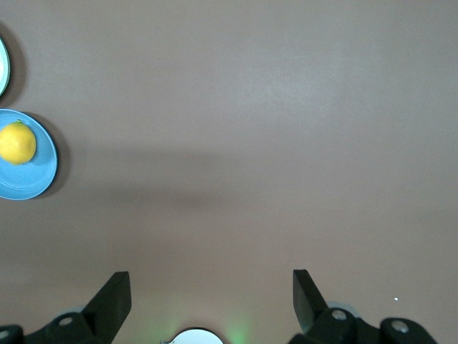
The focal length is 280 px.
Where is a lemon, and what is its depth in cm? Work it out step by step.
Location: (16, 142)
Opposite edges: (18, 120), (18, 164)
Apparent size = 164 - 120 = 44 px
True size: about 9.2 cm
Distance from the camera = focal length * true size / apparent size = 280 * 9.2 / 44 = 58.5 cm
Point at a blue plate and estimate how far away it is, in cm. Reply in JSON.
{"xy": [40, 172], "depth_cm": 61.6}
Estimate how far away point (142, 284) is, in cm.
68.0
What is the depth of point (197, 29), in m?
0.551
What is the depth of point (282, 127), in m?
0.588
